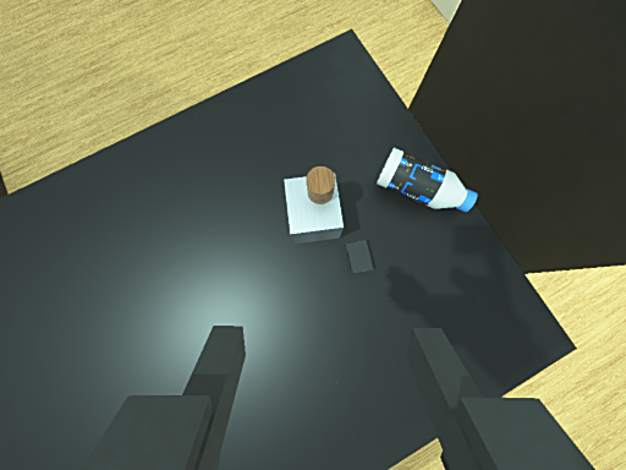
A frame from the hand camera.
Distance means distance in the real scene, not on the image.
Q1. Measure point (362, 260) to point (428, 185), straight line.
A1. 13.5 centimetres

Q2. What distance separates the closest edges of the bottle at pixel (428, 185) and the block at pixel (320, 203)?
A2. 6.4 centimetres

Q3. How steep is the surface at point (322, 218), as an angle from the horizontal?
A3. 0 degrees

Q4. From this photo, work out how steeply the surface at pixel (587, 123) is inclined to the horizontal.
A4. 90 degrees

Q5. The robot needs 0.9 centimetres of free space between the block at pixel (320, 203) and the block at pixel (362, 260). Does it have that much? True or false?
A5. true

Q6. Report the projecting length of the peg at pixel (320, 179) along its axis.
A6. 3.9 centimetres

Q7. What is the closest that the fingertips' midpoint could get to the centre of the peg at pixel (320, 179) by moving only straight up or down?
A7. 14.4 centimetres

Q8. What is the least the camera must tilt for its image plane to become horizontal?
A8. 12 degrees

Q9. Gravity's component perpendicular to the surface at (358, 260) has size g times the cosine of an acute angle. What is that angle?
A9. 0 degrees

